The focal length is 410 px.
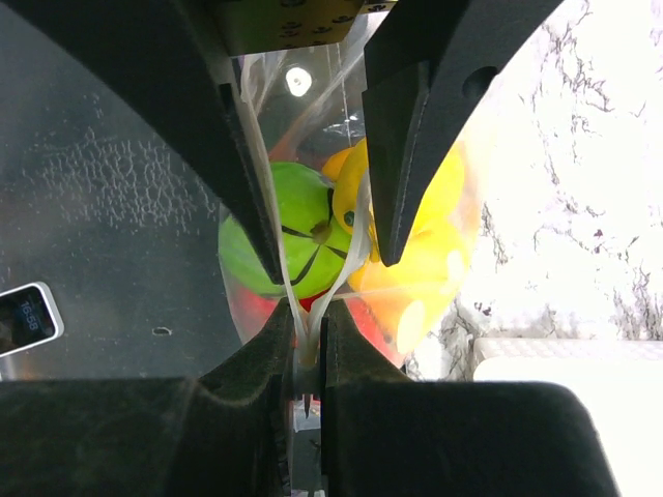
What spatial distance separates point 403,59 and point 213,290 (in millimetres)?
429

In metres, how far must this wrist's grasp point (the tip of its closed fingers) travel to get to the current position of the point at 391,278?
0.059

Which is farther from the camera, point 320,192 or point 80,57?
point 320,192

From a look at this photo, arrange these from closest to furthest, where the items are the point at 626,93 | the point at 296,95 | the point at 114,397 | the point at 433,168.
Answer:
the point at 114,397 → the point at 433,168 → the point at 296,95 → the point at 626,93

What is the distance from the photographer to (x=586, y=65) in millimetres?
394

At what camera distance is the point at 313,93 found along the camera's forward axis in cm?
35.5

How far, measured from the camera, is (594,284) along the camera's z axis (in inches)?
16.47

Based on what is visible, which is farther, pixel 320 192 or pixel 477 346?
pixel 477 346

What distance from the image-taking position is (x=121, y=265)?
1.637ft

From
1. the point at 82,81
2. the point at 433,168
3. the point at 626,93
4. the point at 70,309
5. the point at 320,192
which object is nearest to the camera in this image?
the point at 433,168

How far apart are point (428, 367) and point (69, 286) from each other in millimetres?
456

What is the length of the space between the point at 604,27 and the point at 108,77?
1.562 ft

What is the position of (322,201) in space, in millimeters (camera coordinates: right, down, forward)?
(-6, -26, 213)

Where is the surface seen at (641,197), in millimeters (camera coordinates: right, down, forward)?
(307, -54, 401)

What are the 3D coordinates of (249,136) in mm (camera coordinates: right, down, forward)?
(-21, -29, 101)

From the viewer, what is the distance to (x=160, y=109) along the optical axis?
0.077m

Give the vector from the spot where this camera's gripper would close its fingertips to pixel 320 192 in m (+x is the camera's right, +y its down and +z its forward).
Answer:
(-0.002, -0.051, 0.068)

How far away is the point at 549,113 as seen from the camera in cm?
40.4

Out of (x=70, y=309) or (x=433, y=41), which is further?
(x=70, y=309)

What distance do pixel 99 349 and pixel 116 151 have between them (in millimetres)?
252

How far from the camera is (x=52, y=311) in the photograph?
0.510m

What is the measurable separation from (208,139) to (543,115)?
16.25 inches

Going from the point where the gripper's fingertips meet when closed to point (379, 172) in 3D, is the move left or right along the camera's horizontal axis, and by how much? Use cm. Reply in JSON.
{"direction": "right", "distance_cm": 2.1}

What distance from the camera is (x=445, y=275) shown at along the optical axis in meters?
0.215

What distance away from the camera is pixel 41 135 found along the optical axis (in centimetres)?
49.5

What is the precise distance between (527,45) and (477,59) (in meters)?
0.395

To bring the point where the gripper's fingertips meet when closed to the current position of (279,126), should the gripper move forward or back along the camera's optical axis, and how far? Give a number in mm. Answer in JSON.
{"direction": "forward", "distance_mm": 198}
